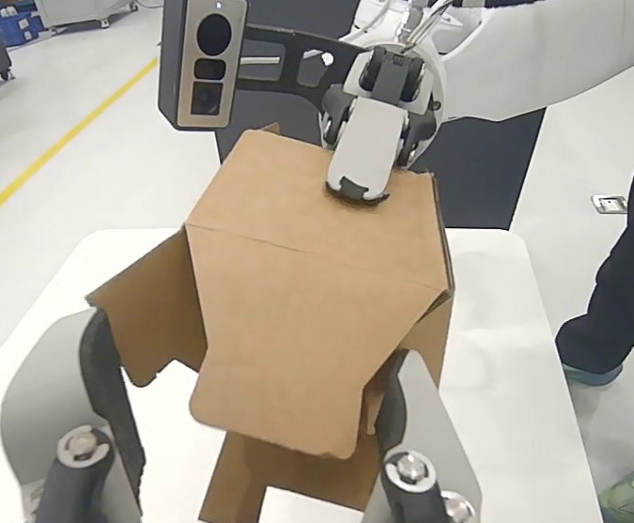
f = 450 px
Looking at the point at [73, 247] and the carton at [307, 267], the one further back is the point at [73, 247].
Looking at the point at [103, 240] and the point at [502, 53], the one further back is the point at [103, 240].
Looking at the point at [298, 471] and the point at [425, 120], the one further back is the point at [425, 120].
Looking at the point at [154, 136] and the point at [51, 225], the one further back is the point at [154, 136].
The distance of the carton at [307, 267] from the point at [502, 53] is about 25.7 centimeters.
